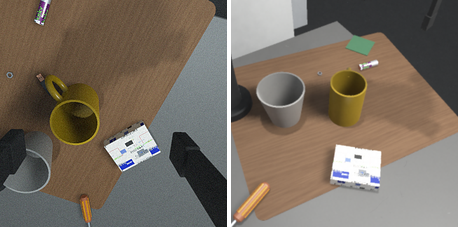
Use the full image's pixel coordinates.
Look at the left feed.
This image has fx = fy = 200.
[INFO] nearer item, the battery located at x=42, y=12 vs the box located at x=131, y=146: battery
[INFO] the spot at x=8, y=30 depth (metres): 0.312
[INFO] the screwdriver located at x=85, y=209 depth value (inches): 17.1
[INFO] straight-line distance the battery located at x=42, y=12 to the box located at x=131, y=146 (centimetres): 26.5
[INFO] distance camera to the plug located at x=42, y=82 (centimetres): 33.3
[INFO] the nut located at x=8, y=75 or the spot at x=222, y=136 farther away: spot at x=222, y=136
